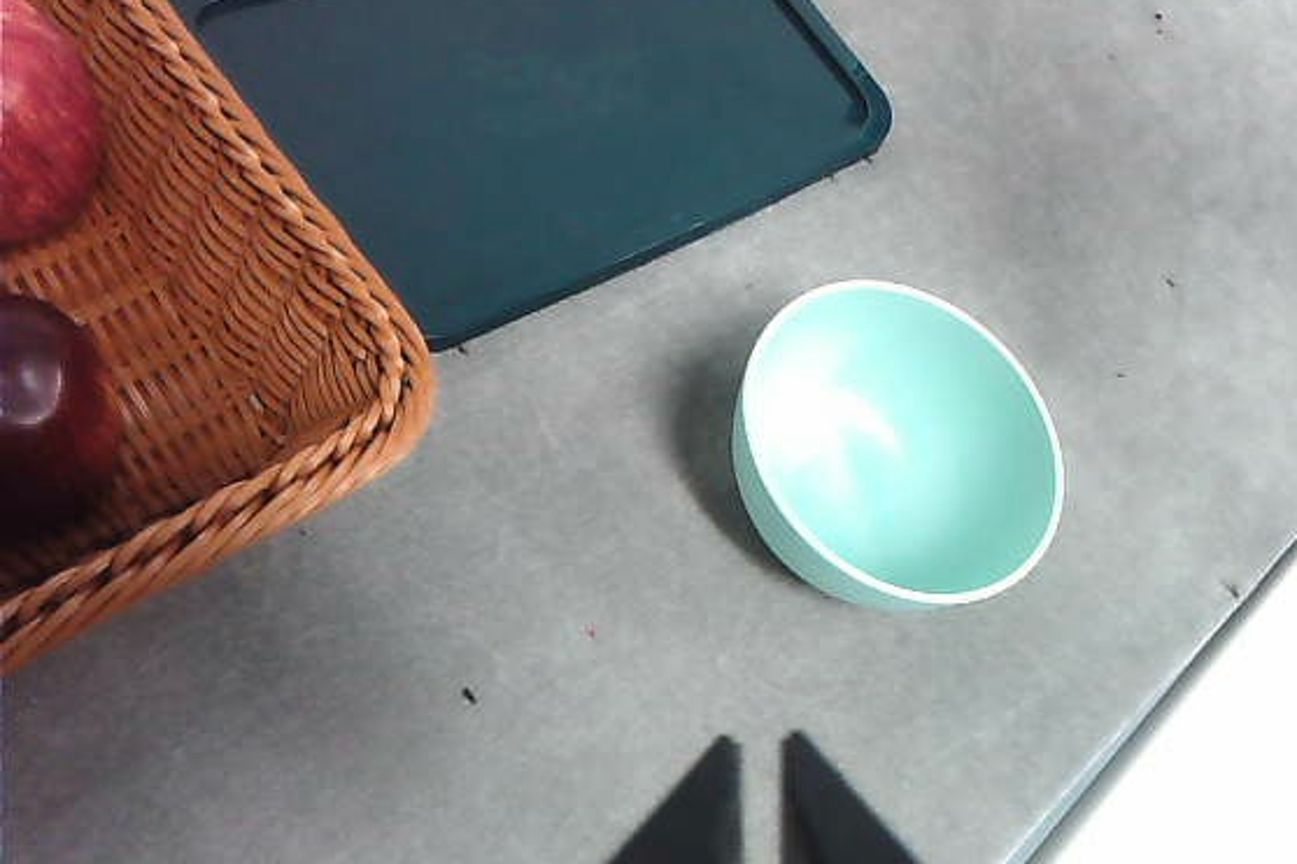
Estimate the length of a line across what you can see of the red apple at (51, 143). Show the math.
Physical size ~ 5.7 cm
Edges: (51, 19), (51, 231)
Apparent size = 231 - 19 = 212 px
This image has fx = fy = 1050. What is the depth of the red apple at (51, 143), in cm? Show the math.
Depth = focal length * physical size / apparent size = 1050 * 5.7 / 212 = 28.2 cm
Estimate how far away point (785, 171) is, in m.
0.455
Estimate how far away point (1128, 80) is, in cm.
58.0
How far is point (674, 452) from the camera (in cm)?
38.5
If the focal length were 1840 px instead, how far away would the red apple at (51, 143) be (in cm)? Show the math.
Depth = focal length * physical size / apparent size = 1840 * 5.7 / 212 = 49.5 cm
